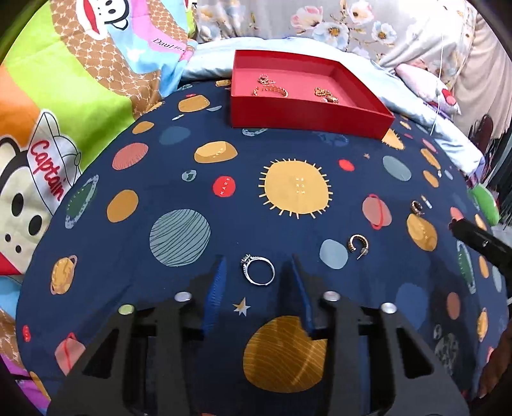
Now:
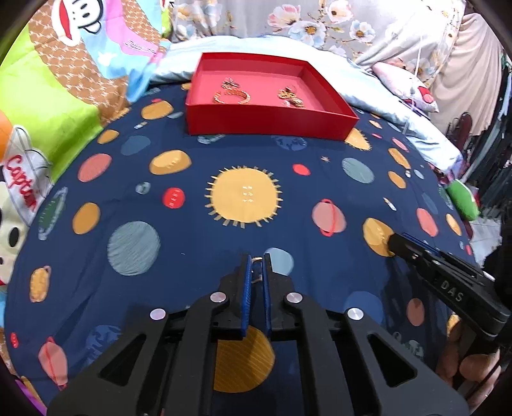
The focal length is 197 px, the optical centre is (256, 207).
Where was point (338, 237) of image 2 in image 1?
[386, 231]
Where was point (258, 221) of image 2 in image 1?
[312, 213]
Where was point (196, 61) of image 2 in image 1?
[230, 58]
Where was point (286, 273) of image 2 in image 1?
[340, 265]
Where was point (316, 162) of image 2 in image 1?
[358, 158]
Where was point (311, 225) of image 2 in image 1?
[362, 218]
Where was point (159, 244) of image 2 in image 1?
[209, 233]
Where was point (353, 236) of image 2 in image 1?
[398, 231]
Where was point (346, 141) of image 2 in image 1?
[383, 140]
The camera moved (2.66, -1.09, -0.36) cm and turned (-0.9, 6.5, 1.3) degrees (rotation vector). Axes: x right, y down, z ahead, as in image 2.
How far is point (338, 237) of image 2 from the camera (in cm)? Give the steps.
Match in image 1: (386, 231)
Lens distortion: too large to triangulate
Depth by eye ≈ 16.8 cm
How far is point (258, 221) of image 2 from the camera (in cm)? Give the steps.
Match in image 1: (312, 213)
Lens distortion: small
With the camera's turn undone = (312, 213) rotated by (0.9, -6.5, -1.3) degrees = (289, 209)
Parallax in x = 289 - 258 = 31 px
Pixels from centre = 289 - 256 = 33 px
Depth = (focal length × move right - pixels from centre × move ahead) / parallax = (197 × 2.66 - 33 × (-0.36)) / 31 = (524.02 - (-11.88)) / 31 = 535.9 / 31 = 17.3 cm
